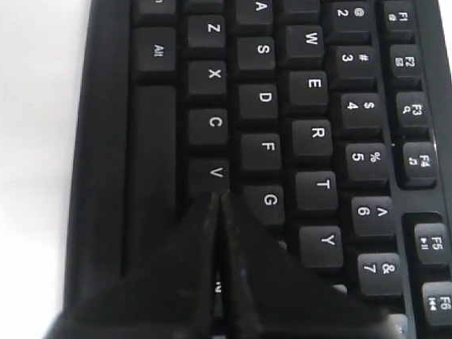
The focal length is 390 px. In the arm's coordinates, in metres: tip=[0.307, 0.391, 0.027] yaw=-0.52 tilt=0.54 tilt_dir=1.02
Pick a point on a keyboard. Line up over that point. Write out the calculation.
Keyboard: pixel (283, 80)
Going straight down, the gripper lands at: (216, 237)
Error right in the image ≈ 0.025 m
Error up in the image ≈ 0.058 m
Image right, in the arm's axes = (cos(yaw), sin(yaw)) = (cos(-0.52), sin(-0.52)) = (0.868, -0.497)
Image up, in the arm's axes = (-sin(yaw), cos(yaw)) = (0.497, 0.868)
Move = error right × image right + error up × image up = 0.025 × (0.868, -0.497) + 0.058 × (0.497, 0.868) = (0.051, 0.038) m
Target = tip + move = (0.307, 0.391) + (0.051, 0.038) = (0.358, 0.429) m
Length of the move = √(0.051² + 0.038²) = 0.064 m
Already lined up (within 0.02 m)? 0.064 ≥ 0.02, so no
